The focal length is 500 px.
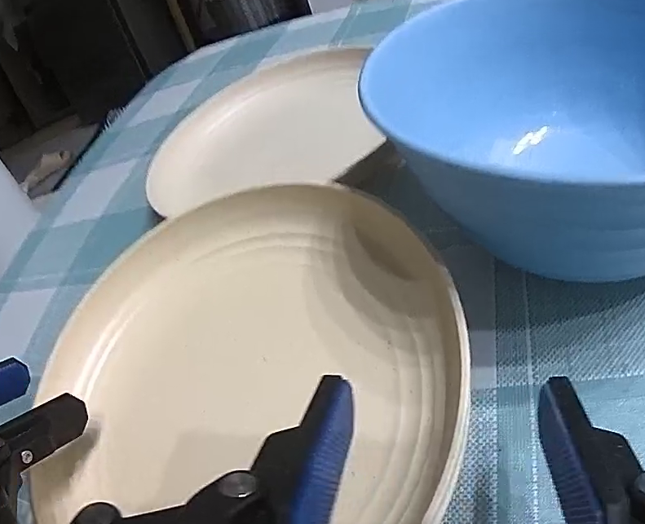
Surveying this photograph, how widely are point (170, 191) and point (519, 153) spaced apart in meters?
0.222

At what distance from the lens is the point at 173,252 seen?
10.27 inches

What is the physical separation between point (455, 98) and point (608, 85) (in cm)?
8.7

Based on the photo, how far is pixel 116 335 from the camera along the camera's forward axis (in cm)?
24.6

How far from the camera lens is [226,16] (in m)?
1.958

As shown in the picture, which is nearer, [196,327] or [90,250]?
[196,327]

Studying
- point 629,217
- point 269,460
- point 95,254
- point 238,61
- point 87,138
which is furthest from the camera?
point 87,138

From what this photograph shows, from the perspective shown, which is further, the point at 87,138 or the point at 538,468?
the point at 87,138

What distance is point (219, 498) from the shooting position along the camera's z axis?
3.03 inches

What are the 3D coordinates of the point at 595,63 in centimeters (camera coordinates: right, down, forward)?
(14.0, -10.9, 22.3)

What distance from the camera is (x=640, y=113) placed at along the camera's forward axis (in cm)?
21.4

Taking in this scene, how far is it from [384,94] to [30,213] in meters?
0.623

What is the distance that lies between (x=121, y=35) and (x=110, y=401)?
2467 millimetres

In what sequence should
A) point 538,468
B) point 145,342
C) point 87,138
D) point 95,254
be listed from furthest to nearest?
1. point 87,138
2. point 95,254
3. point 145,342
4. point 538,468

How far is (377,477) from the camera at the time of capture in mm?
157

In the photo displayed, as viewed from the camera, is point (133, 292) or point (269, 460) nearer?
point (269, 460)

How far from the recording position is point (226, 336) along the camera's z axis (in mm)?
220

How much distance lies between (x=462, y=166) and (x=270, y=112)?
0.272m

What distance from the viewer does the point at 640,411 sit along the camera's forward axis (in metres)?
0.149

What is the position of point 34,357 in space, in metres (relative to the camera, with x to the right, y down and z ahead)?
(-0.181, 0.056, 0.268)

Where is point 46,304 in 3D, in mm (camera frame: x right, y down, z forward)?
(-191, 27, 303)

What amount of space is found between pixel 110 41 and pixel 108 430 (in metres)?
2.542

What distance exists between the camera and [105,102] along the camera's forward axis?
2500 mm
